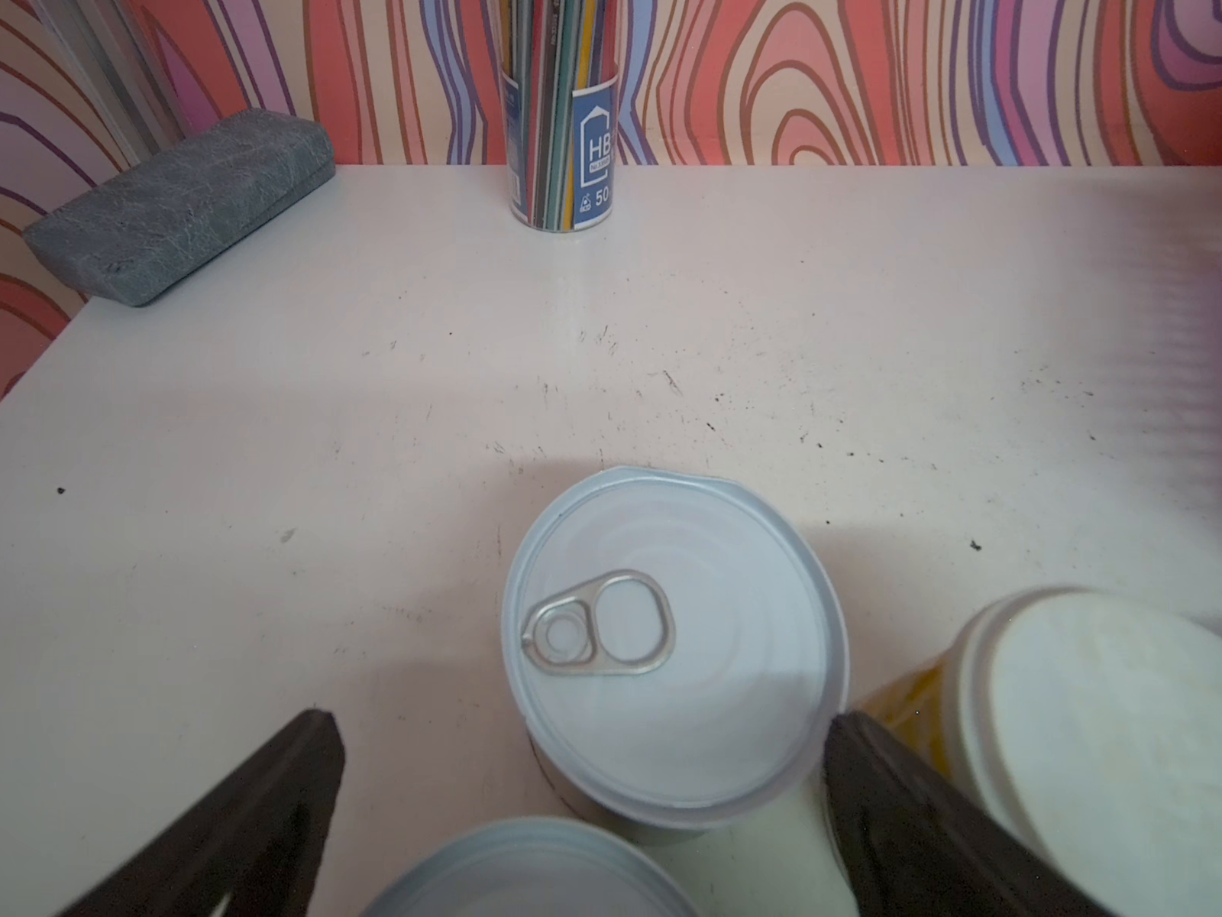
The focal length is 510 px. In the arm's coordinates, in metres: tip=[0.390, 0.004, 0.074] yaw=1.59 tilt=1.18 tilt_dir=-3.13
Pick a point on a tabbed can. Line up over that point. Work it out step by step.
Tabbed can: pixel (670, 641)
Going straight down, the gripper lands at: (580, 749)
Gap right in the image ~ 0.019 m
Gap up in the image ~ 0.019 m
Image right, in the arm's axes = (cos(yaw), sin(yaw)) = (cos(1.59), sin(1.59)) = (-0.019, 1.000)
Image up, in the arm's axes = (-sin(yaw), cos(yaw)) = (-1.000, -0.019)
Move = gap right * image right + gap up * image up = 0.019 * (-0.019, 1.000) + 0.019 * (-1.000, -0.019) = (-0.019, 0.019) m
Target = tip + move = (0.390, 0.004) + (-0.019, 0.019) = (0.371, 0.023) m
Length of the move = sqrt((-0.019)**2 + 0.019**2) = 0.027 m
Lined up before moving (within 0.02 m)? 0.027 >= 0.02, so no
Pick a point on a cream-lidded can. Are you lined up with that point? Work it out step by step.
Cream-lidded can: pixel (1113, 731)
Going straight down, the gripper lands at: (580, 749)
Gap right in the image ~ 0.093 m
Gap up in the image ~ -0.001 m
Image right, in the arm's axes = (cos(yaw), sin(yaw)) = (cos(1.59), sin(1.59)) = (-0.019, 1.000)
Image up, in the arm's axes = (-sin(yaw), cos(yaw)) = (-1.000, -0.019)
Move = gap right * image right + gap up * image up = 0.093 * (-0.019, 1.000) + (-0.001) * (-1.000, -0.019) = (-0.001, 0.093) m
Target = tip + move = (0.390, 0.004) + (-0.001, 0.093) = (0.389, 0.097) m
Length of the move = sqrt((-0.001)**2 + 0.093**2) = 0.093 m
Lined up (within 0.02 m)? 0.093 >= 0.02, so no
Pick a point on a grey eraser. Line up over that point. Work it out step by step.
Grey eraser: pixel (176, 205)
Going straight down, the gripper lands at: (580, 749)
Gap right in the image ~ -0.219 m
Gap up in the image ~ 0.256 m
Image right, in the arm's axes = (cos(yaw), sin(yaw)) = (cos(1.59), sin(1.59)) = (-0.019, 1.000)
Image up, in the arm's axes = (-sin(yaw), cos(yaw)) = (-1.000, -0.019)
Move = gap right * image right + gap up * image up = -0.219 * (-0.019, 1.000) + 0.256 * (-1.000, -0.019) = (-0.252, -0.224) m
Target = tip + move = (0.390, 0.004) + (-0.252, -0.224) = (0.138, -0.220) m
Length of the move = sqrt((-0.252)**2 + (-0.224)**2) = 0.337 m
Lined up before moving (within 0.02 m)? 0.337 >= 0.02, so no
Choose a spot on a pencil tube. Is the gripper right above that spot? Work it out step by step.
Pencil tube: pixel (564, 160)
Going straight down, the gripper lands at: (580, 749)
Gap right in the image ~ -0.007 m
Gap up in the image ~ 0.275 m
Image right, in the arm's axes = (cos(yaw), sin(yaw)) = (cos(1.59), sin(1.59)) = (-0.019, 1.000)
Image up, in the arm's axes = (-sin(yaw), cos(yaw)) = (-1.000, -0.019)
Move = gap right * image right + gap up * image up = -0.007 * (-0.019, 1.000) + 0.275 * (-1.000, -0.019) = (-0.275, -0.012) m
Target = tip + move = (0.390, 0.004) + (-0.275, -0.012) = (0.115, -0.008) m
Length of the move = sqrt((-0.275)**2 + (-0.012)**2) = 0.275 m
Lined up (within 0.02 m)? 0.275 >= 0.02, so no
